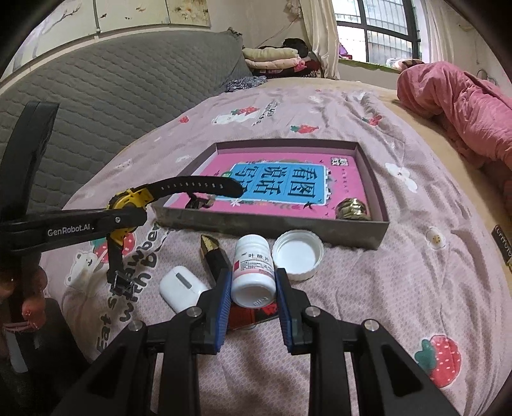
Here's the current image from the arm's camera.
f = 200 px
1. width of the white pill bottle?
2.4 cm
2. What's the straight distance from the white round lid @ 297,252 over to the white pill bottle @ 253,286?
10.3 cm
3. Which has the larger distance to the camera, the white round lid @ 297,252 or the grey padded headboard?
the grey padded headboard
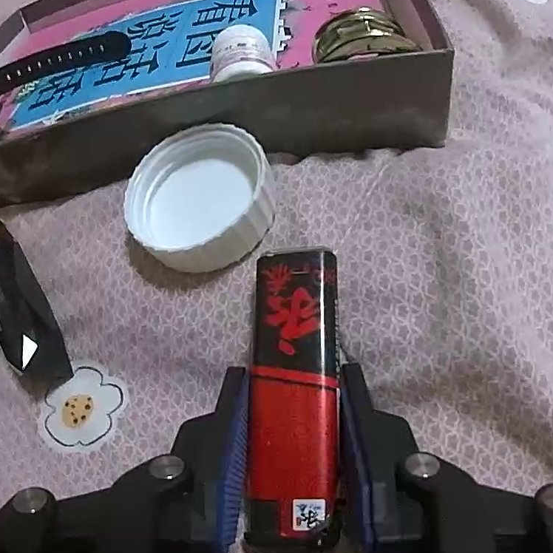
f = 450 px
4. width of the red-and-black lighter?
2.2 cm
